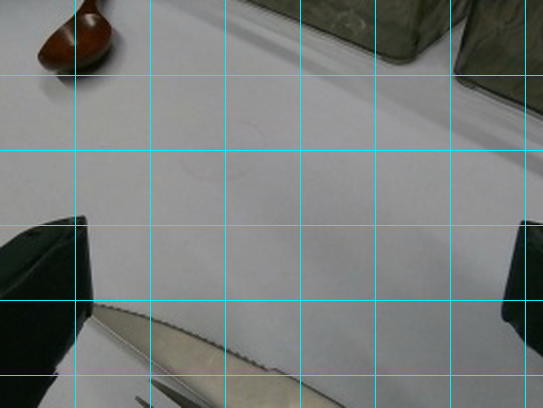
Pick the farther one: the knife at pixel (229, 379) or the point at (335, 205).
the point at (335, 205)
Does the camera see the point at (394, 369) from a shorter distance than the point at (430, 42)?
yes
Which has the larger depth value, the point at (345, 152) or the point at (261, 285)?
the point at (345, 152)
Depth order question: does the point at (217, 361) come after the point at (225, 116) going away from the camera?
no
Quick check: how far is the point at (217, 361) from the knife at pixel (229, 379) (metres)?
0.007 m
